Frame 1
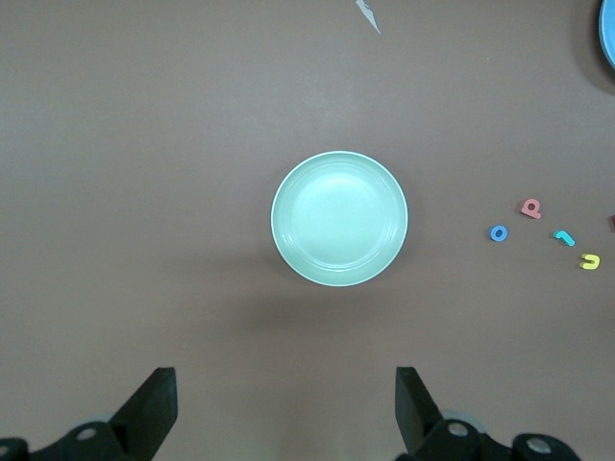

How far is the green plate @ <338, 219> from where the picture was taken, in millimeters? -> 559
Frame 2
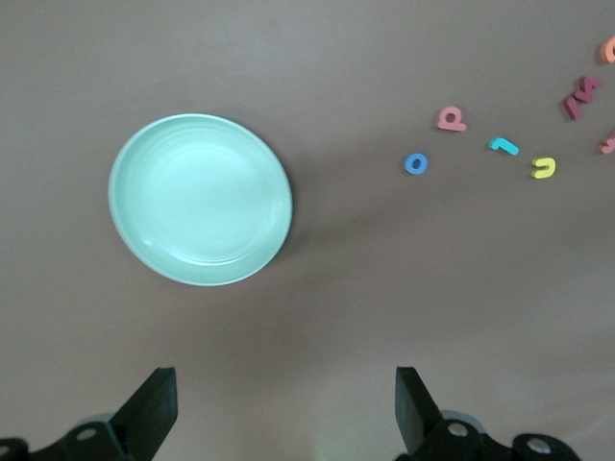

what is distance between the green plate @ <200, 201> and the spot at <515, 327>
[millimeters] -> 459
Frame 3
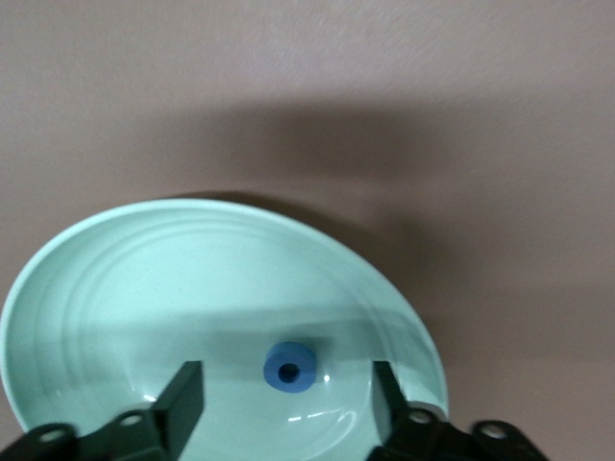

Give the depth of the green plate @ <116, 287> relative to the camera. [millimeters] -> 169
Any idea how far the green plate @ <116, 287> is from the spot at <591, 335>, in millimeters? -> 216
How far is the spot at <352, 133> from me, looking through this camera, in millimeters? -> 142
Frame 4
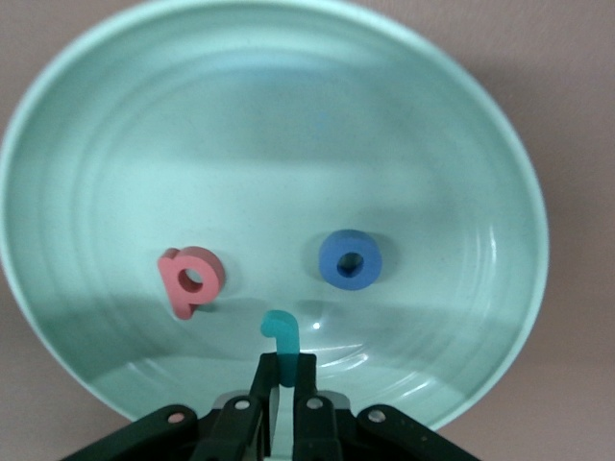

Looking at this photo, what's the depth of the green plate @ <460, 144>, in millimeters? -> 122
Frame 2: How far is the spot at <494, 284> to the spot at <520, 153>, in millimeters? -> 174
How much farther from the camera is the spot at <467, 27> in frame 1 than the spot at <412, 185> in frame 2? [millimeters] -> 73
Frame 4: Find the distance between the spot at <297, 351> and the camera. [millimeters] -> 160
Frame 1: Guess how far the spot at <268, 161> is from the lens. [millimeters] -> 546
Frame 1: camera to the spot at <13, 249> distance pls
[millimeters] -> 563
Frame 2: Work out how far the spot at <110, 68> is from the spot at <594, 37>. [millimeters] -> 516
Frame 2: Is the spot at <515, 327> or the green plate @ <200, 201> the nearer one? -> green plate @ <200, 201>
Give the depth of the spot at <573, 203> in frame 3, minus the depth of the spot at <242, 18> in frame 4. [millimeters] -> 42
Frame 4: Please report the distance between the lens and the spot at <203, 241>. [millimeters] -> 154
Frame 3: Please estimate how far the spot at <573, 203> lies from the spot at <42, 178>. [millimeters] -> 218
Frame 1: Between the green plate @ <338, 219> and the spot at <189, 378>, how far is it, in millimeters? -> 354
